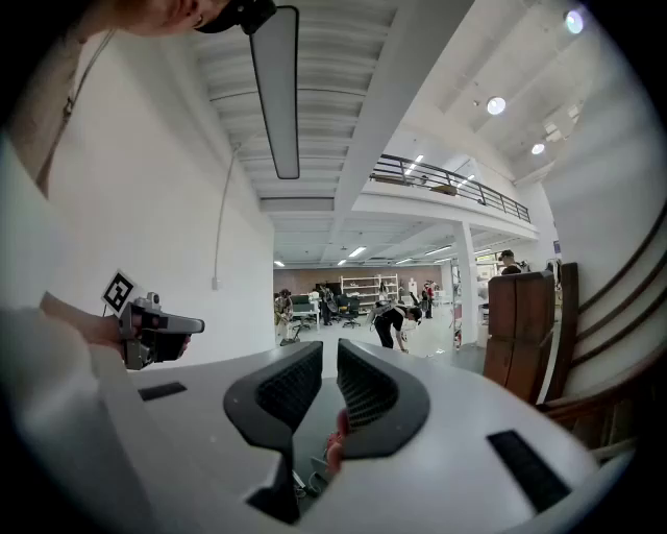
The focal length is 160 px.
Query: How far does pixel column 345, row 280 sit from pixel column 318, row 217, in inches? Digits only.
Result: 123.1
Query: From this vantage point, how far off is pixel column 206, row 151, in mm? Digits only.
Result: 802
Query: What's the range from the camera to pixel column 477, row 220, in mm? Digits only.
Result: 2652
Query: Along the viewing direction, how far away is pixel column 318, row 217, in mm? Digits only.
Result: 2972
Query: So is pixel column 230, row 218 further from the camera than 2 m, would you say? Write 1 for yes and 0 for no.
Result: 0
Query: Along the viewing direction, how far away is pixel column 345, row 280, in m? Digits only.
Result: 5.649
